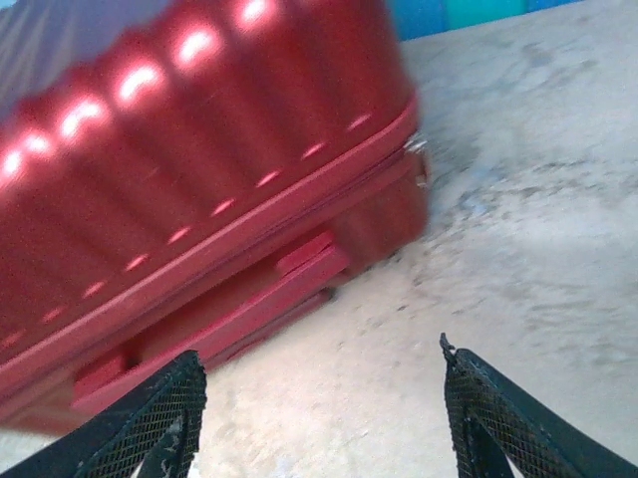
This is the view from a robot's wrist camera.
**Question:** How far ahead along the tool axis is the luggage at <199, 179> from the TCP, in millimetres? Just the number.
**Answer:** 129

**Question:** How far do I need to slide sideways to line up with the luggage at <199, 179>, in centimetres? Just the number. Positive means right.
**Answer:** -6.7

